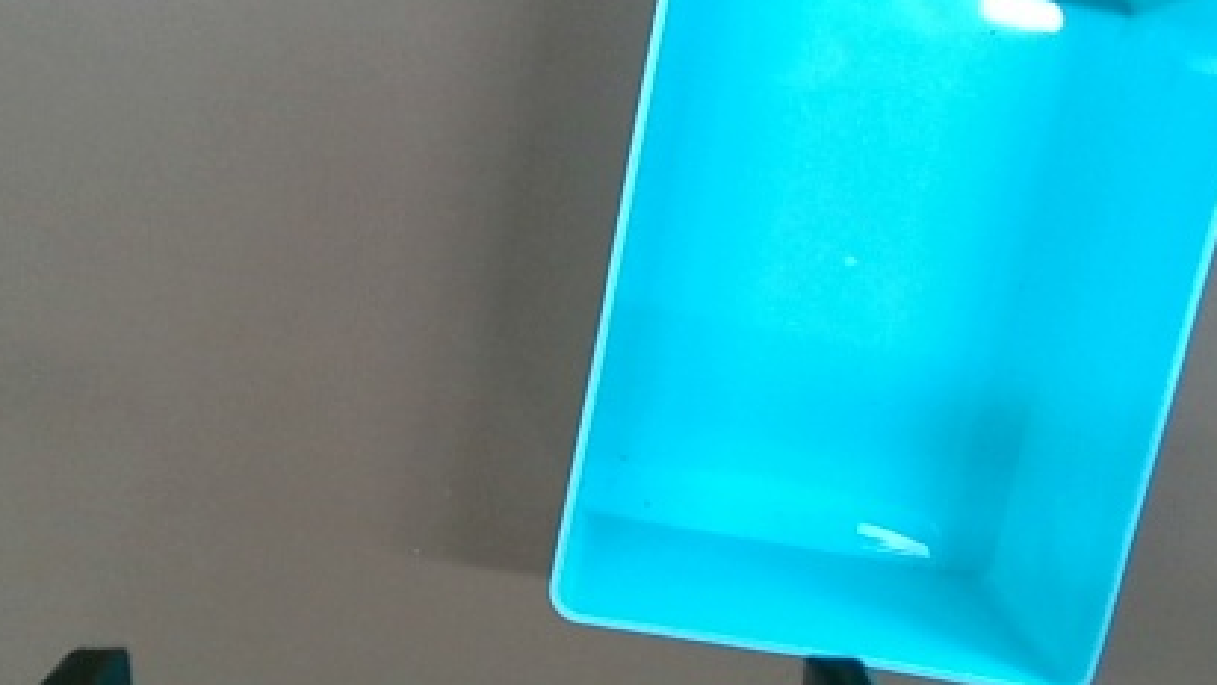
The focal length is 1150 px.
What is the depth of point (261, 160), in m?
0.562
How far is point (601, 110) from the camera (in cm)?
55.6
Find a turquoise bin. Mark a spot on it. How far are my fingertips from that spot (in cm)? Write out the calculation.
Where the fingertips would meet: pixel (478, 683), depth ~ 16.4 cm
Turquoise bin: pixel (937, 146), depth ~ 55.6 cm
Ahead = object depth - fingertip depth = 55.6 - 16.4 = 39.2 cm
Right of the fingertips ~ 19.8 cm
Down from the fingertips ~ -11.9 cm
Straight-line distance = sqrt(ahead**2 + right**2 + down**2) = sqrt(39.2**2 + 19.8**2 + (-11.9)**2) = 45.5 cm
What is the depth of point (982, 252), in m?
0.565
